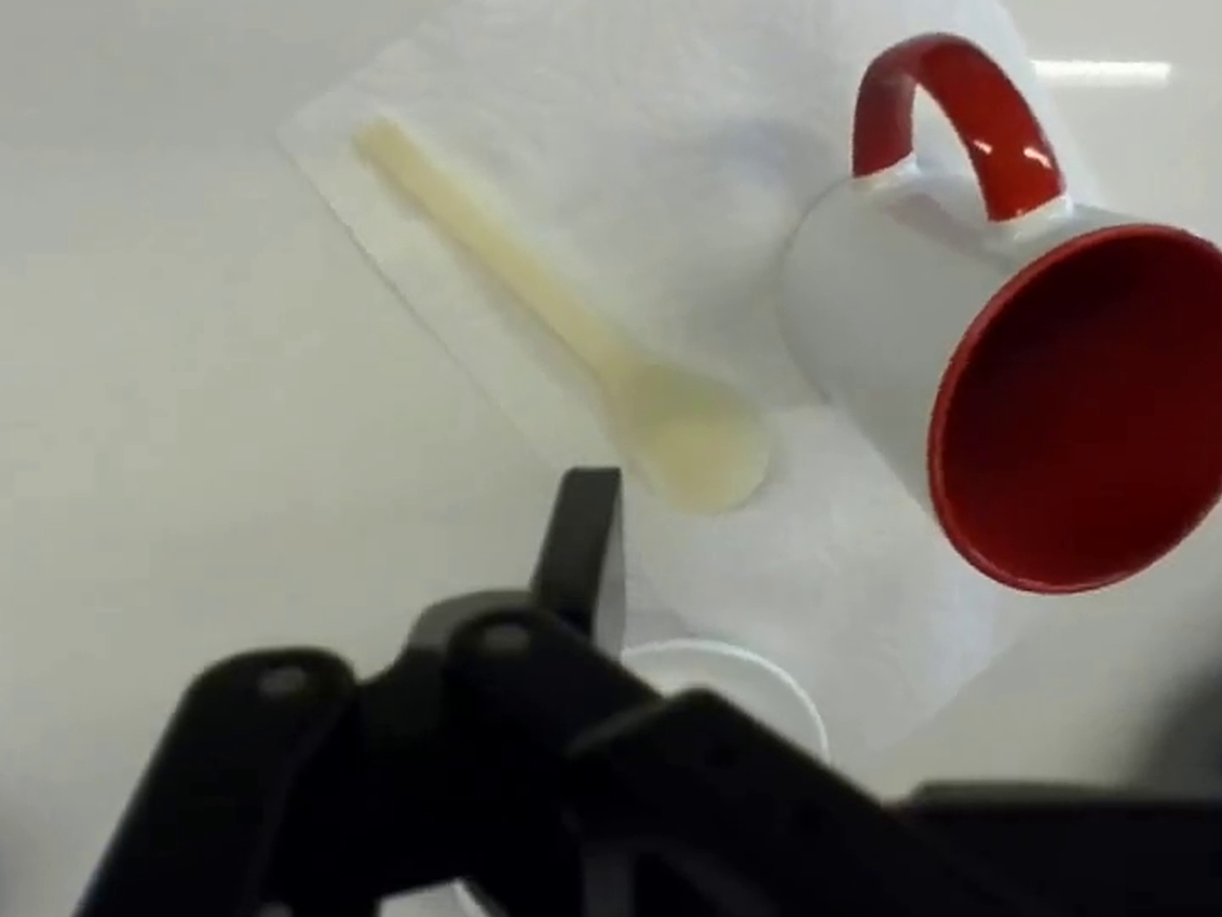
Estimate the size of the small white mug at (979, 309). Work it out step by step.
Physical size ≈ 12.7 cm
Endpoints: (835, 188), (1212, 504)
Size in pixels = √((1212 - 835)² + (504 - 188)²) = 492 px
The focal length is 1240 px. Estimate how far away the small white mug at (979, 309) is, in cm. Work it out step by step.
Distance from the camera = focal length · physical size / size in pixels = 1240 · 12.7 / 492 = 32.0 cm
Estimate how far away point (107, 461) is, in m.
0.315
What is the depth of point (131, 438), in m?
0.315
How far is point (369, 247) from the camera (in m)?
0.317
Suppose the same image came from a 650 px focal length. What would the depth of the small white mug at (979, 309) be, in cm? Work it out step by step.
Distance from the camera = focal length · physical size / size in pixels = 650 · 12.7 / 492 = 16.8 cm
